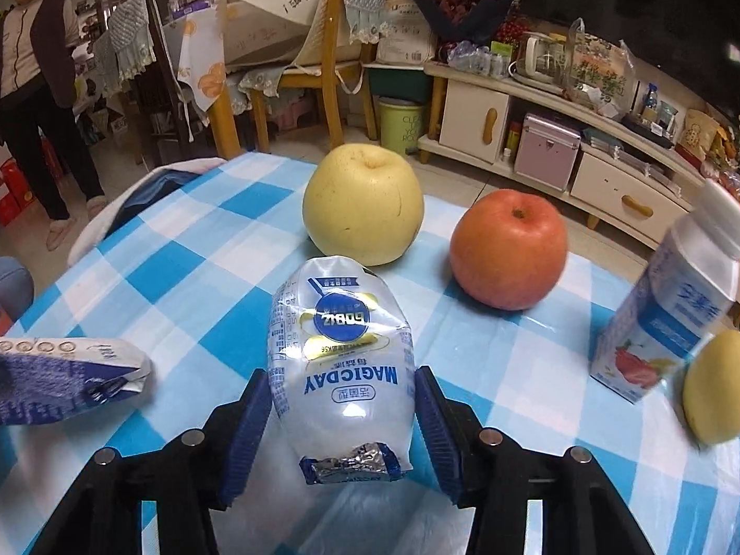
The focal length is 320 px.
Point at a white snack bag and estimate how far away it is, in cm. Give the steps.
Location: (341, 360)
Edge pixels: (269, 372), (414, 366)
Size in pixels = sqrt((414 - 269)^2 + (372 - 366)^2) = 145 px
Real size: about 5.5 cm
Distance from the camera = focal length * real size / size in pixels = 320 * 5.5 / 145 = 12.1 cm
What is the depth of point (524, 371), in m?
0.160
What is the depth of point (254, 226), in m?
0.261
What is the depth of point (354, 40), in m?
0.965
